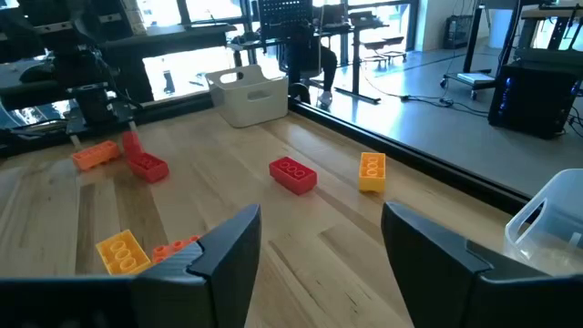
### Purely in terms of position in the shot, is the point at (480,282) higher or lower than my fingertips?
Lower

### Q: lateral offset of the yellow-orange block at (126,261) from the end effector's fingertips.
Left by 168 mm

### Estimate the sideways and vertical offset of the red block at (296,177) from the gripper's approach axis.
Left by 12 mm / down by 90 mm

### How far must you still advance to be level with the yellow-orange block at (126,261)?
125 mm

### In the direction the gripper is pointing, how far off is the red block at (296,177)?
251 mm

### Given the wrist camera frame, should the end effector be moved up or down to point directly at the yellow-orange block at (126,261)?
Down

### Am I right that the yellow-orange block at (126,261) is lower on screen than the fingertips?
Yes

